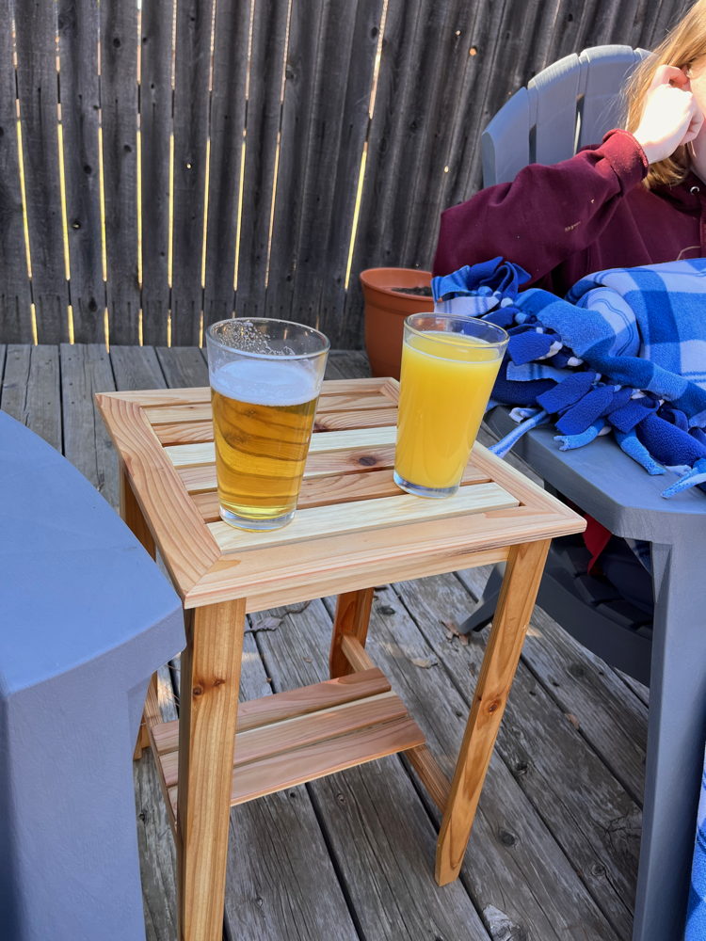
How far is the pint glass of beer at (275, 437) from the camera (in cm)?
59.9
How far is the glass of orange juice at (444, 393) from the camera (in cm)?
71.1
